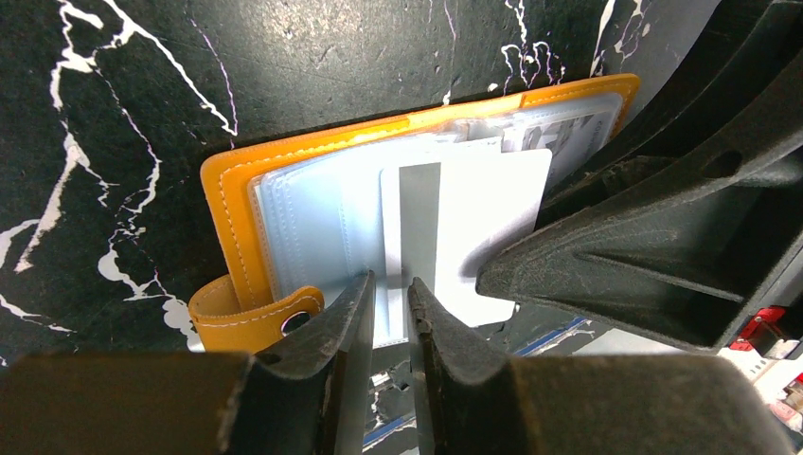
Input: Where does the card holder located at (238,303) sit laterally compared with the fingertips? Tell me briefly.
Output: My estimate is 44 mm left.
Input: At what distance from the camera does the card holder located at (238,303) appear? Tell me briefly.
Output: 122 mm or so.
